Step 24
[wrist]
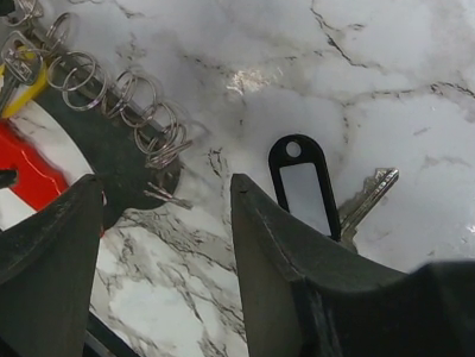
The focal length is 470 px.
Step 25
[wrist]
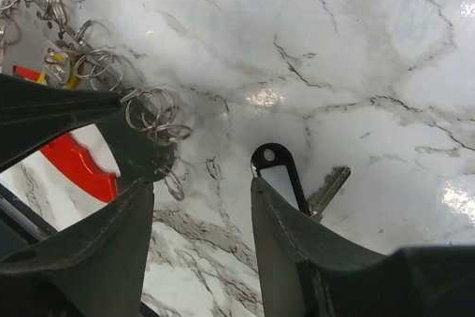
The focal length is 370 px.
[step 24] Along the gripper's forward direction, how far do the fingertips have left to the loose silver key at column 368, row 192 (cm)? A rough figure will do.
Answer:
1 cm
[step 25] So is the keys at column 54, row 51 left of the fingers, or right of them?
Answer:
Left
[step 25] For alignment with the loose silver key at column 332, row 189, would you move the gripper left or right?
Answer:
Right
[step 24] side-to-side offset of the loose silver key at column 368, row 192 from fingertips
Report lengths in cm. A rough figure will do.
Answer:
8 cm to the right
